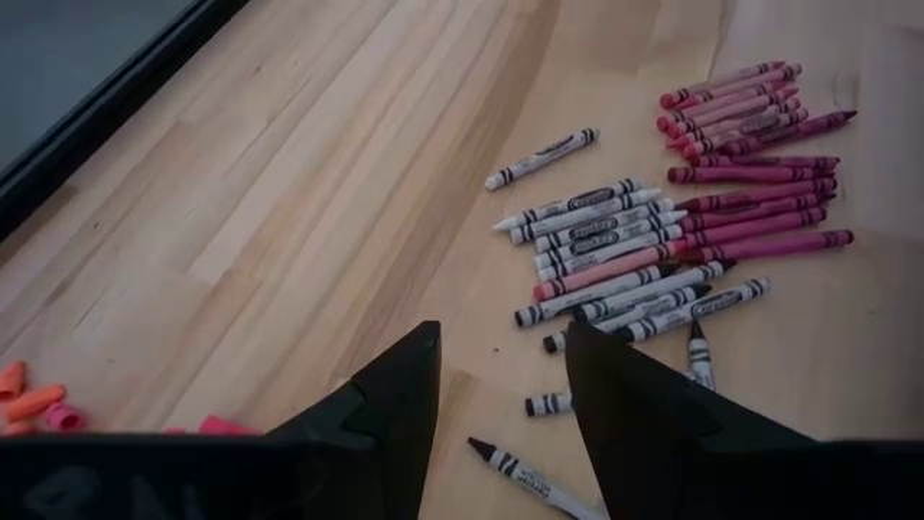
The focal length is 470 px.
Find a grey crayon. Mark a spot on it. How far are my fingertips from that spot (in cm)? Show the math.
Where the fingertips would meet: at (508, 346), depth: about 11.0 cm
Grey crayon: at (579, 139), depth: about 29.2 cm
Forward = object depth - fingertip depth = 29.2 - 11.0 = 18.2 cm
Right of the fingertips: about 6.1 cm
Down from the fingertips: about -9.7 cm
Straight-line distance = sqrt(forward^2 + right^2 + down^2) = sqrt(18.2^2 + 6.1^2 + (-9.7)^2) = 21.5 cm
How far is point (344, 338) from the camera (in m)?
0.242
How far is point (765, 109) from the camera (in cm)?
29.0
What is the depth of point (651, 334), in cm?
22.8
